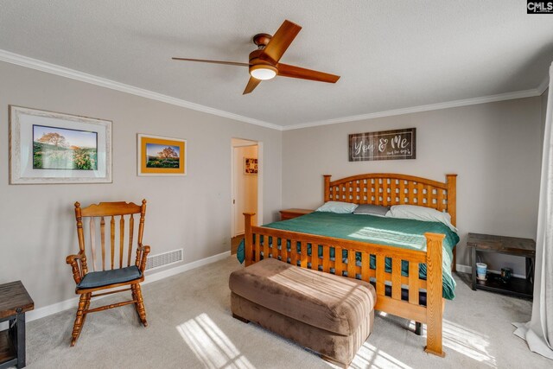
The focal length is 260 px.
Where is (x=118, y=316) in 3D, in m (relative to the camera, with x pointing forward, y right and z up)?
(2.56, -1.56, -1.31)

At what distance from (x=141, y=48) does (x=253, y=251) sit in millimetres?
2320

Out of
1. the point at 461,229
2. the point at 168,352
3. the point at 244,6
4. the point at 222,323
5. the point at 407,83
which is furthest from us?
the point at 461,229

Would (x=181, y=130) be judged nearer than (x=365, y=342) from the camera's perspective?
No

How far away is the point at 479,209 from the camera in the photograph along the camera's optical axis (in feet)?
11.8

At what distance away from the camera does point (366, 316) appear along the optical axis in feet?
6.66

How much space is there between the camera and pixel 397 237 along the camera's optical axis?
106 inches

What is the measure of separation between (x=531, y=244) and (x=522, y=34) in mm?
2406

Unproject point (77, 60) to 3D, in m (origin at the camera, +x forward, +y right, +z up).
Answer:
(2.44, -1.88, 1.18)

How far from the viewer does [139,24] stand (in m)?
1.88

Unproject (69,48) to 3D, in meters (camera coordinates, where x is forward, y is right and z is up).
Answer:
(2.24, -1.79, 1.17)

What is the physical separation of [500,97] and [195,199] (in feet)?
14.6

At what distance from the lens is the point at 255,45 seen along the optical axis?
2.17 metres

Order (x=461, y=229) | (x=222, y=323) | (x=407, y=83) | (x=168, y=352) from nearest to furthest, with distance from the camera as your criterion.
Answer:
(x=168, y=352), (x=222, y=323), (x=407, y=83), (x=461, y=229)

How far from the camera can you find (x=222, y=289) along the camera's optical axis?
3.16m

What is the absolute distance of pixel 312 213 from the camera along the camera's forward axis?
173 inches

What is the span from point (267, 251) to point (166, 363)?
1.37 meters

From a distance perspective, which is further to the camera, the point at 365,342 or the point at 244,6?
the point at 365,342

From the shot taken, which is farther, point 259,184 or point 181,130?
point 259,184

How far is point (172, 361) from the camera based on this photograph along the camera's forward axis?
1.96 metres

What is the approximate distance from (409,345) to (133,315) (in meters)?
2.56

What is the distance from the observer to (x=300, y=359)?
1.96 metres

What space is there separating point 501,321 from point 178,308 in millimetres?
3172
